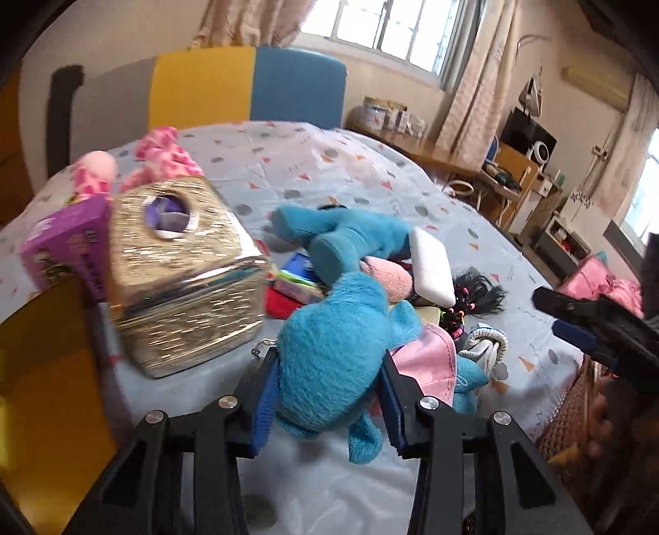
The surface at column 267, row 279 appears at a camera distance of 7.3 in.
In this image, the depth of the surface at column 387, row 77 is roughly 40.3 in.
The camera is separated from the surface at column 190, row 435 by 2.4 in.
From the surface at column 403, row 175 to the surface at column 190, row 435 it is 29.8 in.
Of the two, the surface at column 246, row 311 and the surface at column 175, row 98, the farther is the surface at column 175, row 98.
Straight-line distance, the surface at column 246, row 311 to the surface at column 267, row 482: 5.3 in.
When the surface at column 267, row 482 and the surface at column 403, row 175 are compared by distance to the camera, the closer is the surface at column 267, row 482.
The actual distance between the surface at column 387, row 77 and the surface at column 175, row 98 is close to 43.7 in.
